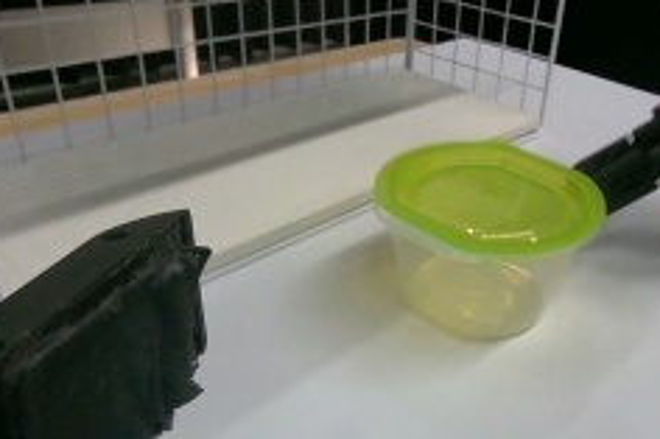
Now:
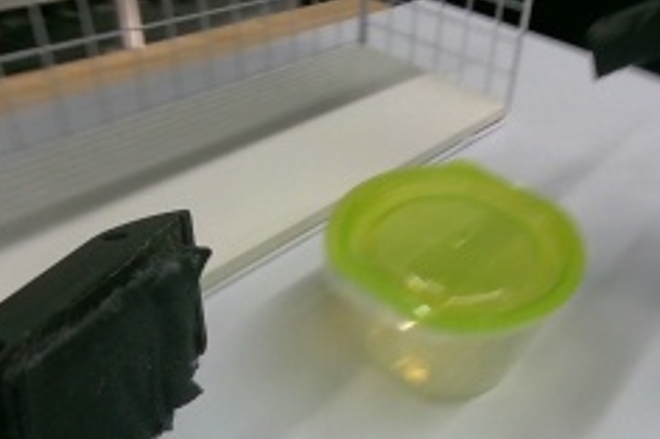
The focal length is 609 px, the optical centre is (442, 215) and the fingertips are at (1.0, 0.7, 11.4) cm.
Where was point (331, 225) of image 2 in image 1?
[379, 184]
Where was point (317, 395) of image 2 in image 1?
[358, 336]
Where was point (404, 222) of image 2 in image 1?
[443, 182]
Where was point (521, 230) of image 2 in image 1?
[547, 190]
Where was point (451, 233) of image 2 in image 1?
[485, 191]
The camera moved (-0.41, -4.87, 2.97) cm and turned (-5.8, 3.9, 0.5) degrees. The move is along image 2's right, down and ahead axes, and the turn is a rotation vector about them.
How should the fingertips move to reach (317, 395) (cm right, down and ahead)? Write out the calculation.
In image 1: (358, 336)
Lens distortion: small
With the camera's turn undone = (358, 336) rotated by (5.8, -3.9, -0.5) degrees = (318, 275)
Shift in y = 275 - 395 = -120 px
Pixels from centre = 275 - 215 = 60 px
Depth = (focal length * move down - pixels from centre * move ahead) / shift = (609 * (-4.87) - 60 * 2.97) / (-120) = (-2965.83 - 178.2) / (-120) = -3144.03 / (-120) = 26.2 cm
Right of the camera = (x - centre x) * depth / focal length = (317 - 442) * 26.2 / 609 = -5.4 cm
Down from the camera = (y - centre y) * depth / focal length = (395 - 215) * 26.2 / 609 = 7.7 cm
From the fingertips = (right, down, depth) - fingertips = (-5.4, 7.7, 26.2) - (1.0, 0.7, 11.4) = (-6.4, 7.0, 14.8) cm
If I closed now, would that point be between the fingertips? no
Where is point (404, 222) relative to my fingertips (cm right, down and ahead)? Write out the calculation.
In image 1: (443, 182)
Lens distortion: small
With the camera's turn undone = (443, 182) rotated by (5.8, -3.9, -0.5) degrees = (401, 120)
Shift in y = 120 - 222 = -102 px
Pixels from centre = 120 - 215 = -95 px
Depth = (focal length * move down - pixels from centre * move ahead) / shift = (609 * (-4.87) - (-95) * 2.97) / (-102) = (-2965.83 - (-282.15)) / (-102) = -2683.68 / (-102) = 26.3 cm
Right of the camera = (x - centre x) * depth / focal length = (404 - 442) * 26.3 / 609 = -1.6 cm
Down from the camera = (y - centre y) * depth / focal length = (222 - 215) * 26.3 / 609 = 0.3 cm
From the fingertips = (right, down, depth) - fingertips = (-1.6, 0.3, 26.3) - (1.0, 0.7, 11.4) = (-2.6, -0.4, 14.9) cm
If I closed now, would that point be between the fingertips? no
